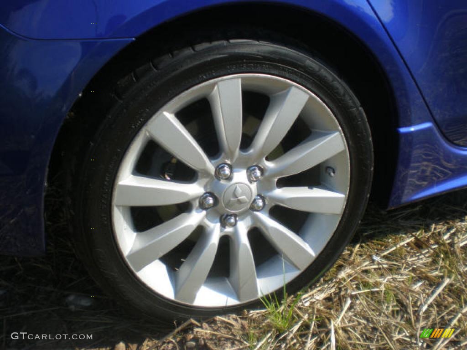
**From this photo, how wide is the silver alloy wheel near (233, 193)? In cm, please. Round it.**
It measures about 50 cm.

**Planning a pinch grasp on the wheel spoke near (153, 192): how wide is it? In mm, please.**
Just about 49 mm.

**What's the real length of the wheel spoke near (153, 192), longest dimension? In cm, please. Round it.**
It measures roughly 16 cm.

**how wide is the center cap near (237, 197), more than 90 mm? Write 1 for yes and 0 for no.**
0

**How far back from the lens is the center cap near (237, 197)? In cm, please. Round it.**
Estimated at 165 cm.

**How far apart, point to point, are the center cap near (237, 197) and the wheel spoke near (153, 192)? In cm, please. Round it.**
My estimate is 17 cm.

